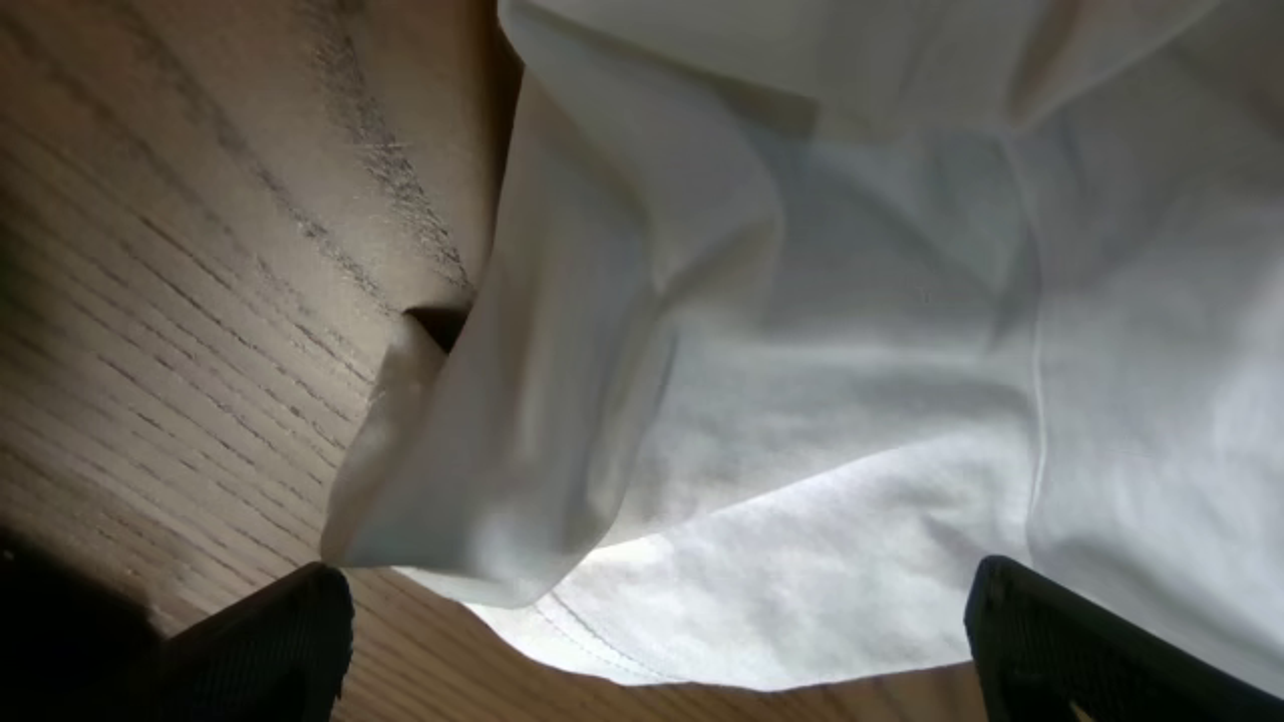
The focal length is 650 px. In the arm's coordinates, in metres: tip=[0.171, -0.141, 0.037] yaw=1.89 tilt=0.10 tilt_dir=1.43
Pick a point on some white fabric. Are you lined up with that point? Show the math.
White fabric: pixel (871, 347)
Where the gripper would land: (626, 446)
Gap right in the picture ≈ 0.050 m
Gap up in the picture ≈ 0.016 m
Picture right, in the arm's axes = (cos(yaw), sin(yaw)) = (cos(1.89), sin(1.89)) = (-0.314, 0.949)
Picture up, in the arm's axes = (-sin(yaw), cos(yaw)) = (-0.949, -0.314)
Move = gap right · picture right + gap up · picture up = 0.050 · (-0.314, 0.949) + 0.016 · (-0.949, -0.314) = (-0.031, 0.042) m
Target = tip + move = (0.171, -0.141) + (-0.031, 0.042) = (0.140, -0.099) m
Length of the move = √((-0.031)² + 0.042²) = 0.052 m
Lined up (within 0.02 m)? 0.052 ≥ 0.02, so no
